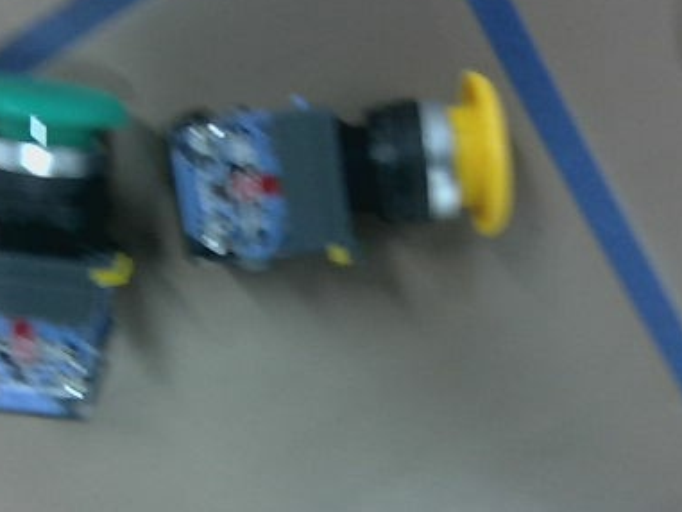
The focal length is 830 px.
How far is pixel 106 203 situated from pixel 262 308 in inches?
2.07

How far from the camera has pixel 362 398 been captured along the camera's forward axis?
0.769 ft

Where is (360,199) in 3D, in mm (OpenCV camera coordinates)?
(5, -13, 197)

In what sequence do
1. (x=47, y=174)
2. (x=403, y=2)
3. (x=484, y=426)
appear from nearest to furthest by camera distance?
(x=47, y=174) < (x=403, y=2) < (x=484, y=426)

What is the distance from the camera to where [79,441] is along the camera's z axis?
23.0cm

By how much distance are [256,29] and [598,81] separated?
0.091 m

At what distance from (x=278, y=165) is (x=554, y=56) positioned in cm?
8.3

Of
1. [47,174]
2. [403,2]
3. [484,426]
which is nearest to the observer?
[47,174]

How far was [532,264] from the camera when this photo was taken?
23.2cm

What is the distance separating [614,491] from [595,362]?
4.1cm

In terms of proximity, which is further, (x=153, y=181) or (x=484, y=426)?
(x=484, y=426)

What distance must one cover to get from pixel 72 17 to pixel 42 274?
2.68 inches

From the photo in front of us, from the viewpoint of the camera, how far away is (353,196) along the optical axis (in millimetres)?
197

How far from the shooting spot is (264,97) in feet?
0.716

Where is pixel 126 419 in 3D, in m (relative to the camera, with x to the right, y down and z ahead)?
(-0.061, 0.046, 0.230)

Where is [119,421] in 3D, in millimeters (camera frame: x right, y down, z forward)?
(-63, 47, 229)

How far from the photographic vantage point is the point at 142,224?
0.221 metres

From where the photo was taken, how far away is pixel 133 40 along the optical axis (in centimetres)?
21.3

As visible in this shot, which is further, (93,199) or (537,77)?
(537,77)

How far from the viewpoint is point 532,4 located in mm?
220

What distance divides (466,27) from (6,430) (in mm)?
167

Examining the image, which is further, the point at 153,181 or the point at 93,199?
the point at 153,181

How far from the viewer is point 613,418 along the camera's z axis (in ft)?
0.797
